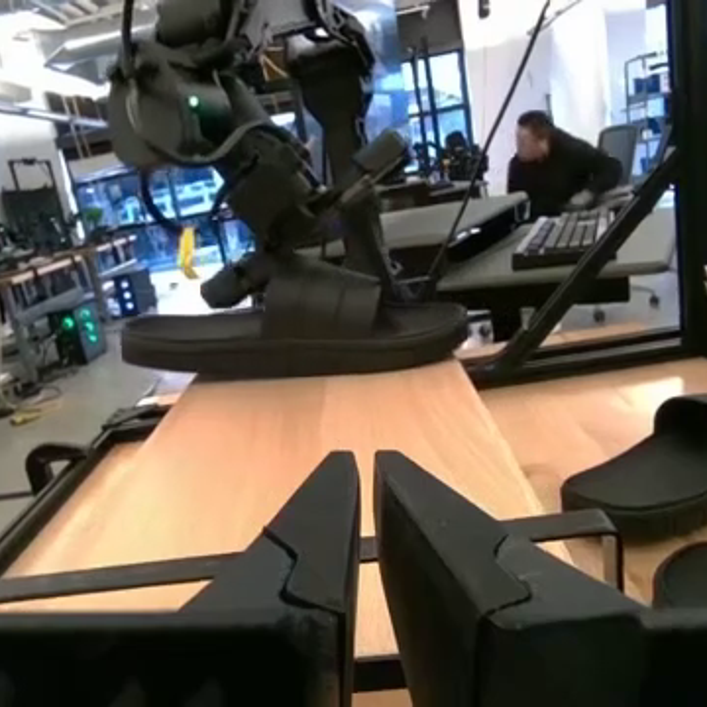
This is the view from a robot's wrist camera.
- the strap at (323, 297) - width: 5.7 centimetres
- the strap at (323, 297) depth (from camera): 44.9 centimetres
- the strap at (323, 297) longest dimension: 8.1 centimetres
